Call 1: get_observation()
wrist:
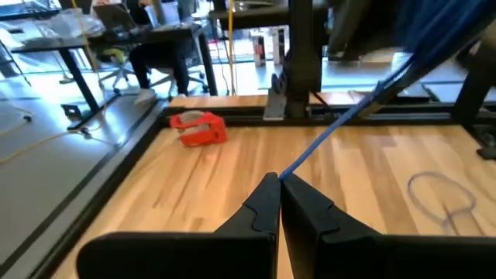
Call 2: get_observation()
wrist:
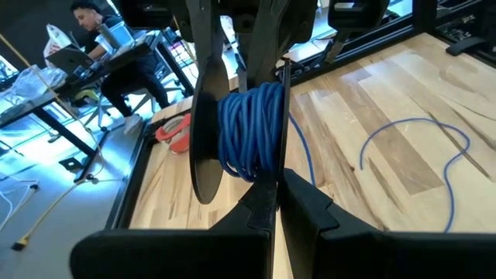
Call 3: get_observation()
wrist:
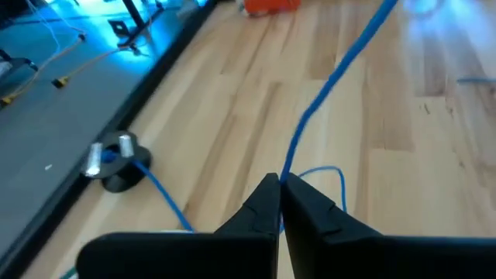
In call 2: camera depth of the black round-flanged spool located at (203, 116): 0.12m.
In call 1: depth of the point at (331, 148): 0.55m.
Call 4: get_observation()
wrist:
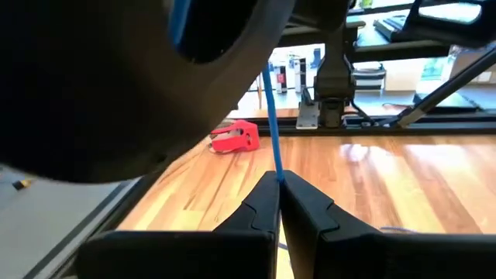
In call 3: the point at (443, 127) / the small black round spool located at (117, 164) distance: 0.35m.
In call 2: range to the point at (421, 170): 0.35m.
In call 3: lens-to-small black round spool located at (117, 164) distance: 0.28m.
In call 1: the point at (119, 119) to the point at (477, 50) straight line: 2.84m.
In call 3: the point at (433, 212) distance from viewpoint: 0.21m.
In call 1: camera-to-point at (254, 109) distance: 0.69m.
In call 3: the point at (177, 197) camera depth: 0.27m.
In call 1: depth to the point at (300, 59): 0.53m.
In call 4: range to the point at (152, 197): 0.42m.
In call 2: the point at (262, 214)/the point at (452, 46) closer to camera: The point at (262, 214).
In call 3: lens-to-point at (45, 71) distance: 2.58m.
